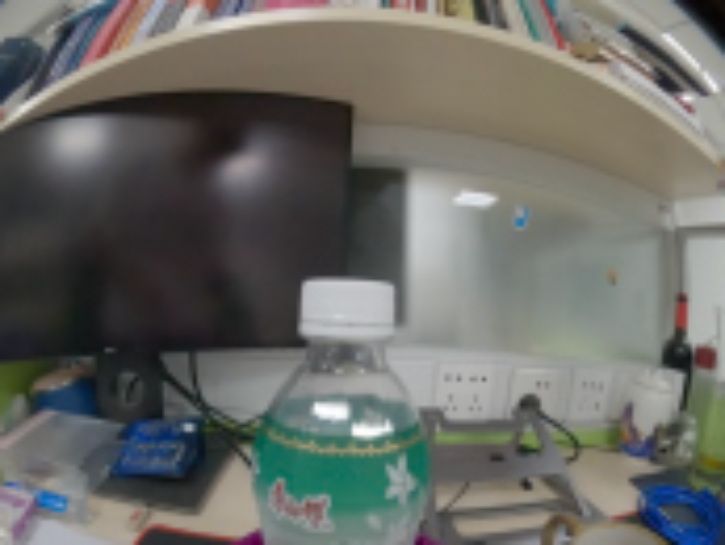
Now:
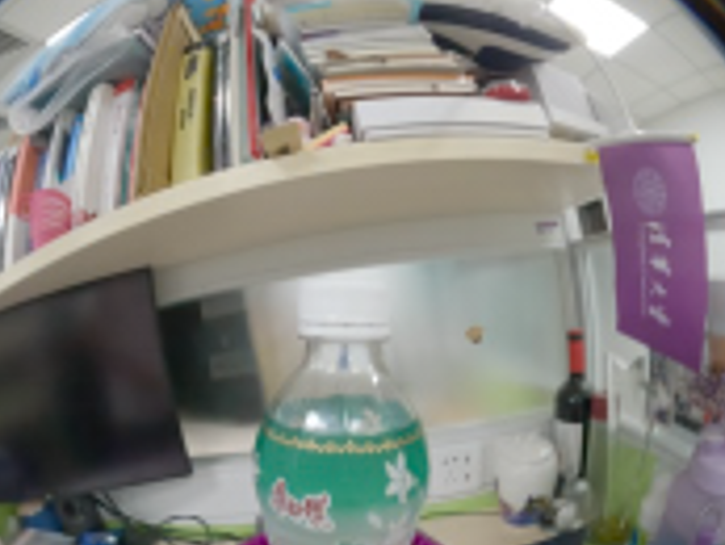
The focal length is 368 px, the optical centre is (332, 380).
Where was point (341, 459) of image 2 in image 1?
moved
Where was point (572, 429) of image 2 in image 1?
[677, 375]
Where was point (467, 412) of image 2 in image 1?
[598, 345]
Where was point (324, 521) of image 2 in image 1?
moved
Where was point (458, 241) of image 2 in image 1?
[610, 193]
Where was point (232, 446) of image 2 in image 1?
hidden
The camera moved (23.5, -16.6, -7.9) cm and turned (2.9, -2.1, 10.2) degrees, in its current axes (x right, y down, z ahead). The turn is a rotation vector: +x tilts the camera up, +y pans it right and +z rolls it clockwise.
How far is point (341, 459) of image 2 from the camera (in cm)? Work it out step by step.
Match in image 1: it moved, so can't triangulate
Depth ≈ 9.3 cm
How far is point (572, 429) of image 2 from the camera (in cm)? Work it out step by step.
Match in image 1: (677, 375)
Lens distortion: too large to triangulate
Depth ≈ 46.0 cm
